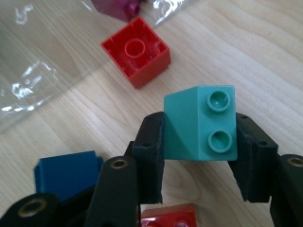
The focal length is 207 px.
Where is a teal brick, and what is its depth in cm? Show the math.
Pixel: (200, 125)
Opposite edges: (200, 86), (200, 160)
Span in pixels = 160 - 86 = 74 px
Physical span ≈ 2.7 cm
Depth = focal length × physical span / span in pixels = 207 × 2.7 / 74 = 7.6 cm
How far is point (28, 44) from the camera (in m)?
0.157
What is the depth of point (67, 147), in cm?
13.8
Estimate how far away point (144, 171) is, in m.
0.070
